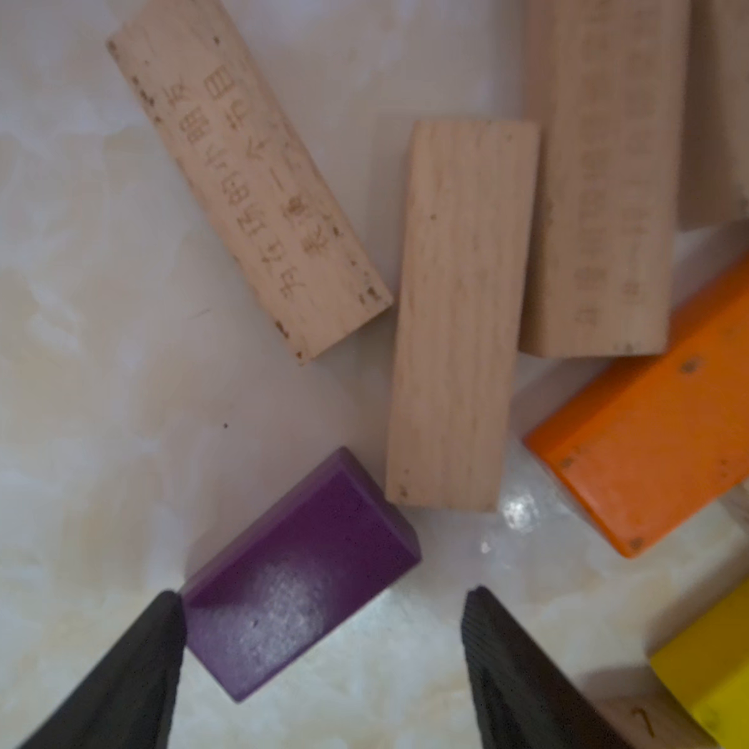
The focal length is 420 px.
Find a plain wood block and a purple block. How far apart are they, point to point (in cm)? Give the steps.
Plain wood block: pixel (181, 53), depth: about 8.7 cm
Purple block: pixel (327, 547), depth: about 9.7 cm
Difference across the image: about 10.4 cm
Depth difference = 9.7 - 8.7 = 1.0 cm
Straight-line distance = sqrt(difference across the image^2 + depth difference^2) = sqrt(10.4^2 + 1.0^2) = 10.4 cm
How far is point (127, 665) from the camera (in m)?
0.072
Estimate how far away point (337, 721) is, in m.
0.120
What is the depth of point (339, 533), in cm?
9.7
